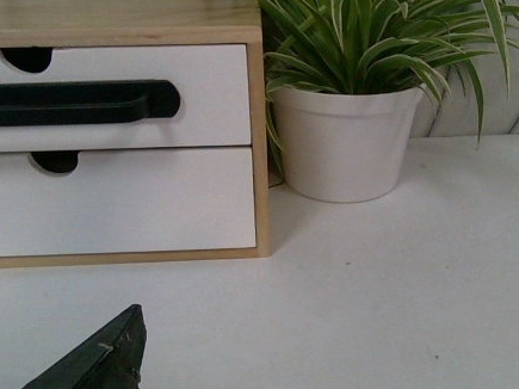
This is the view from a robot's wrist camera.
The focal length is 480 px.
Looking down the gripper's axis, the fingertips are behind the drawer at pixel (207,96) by 11.1in.
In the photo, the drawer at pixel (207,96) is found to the left of the gripper.
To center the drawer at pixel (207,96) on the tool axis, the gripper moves 2.9in left and 1.4in down.
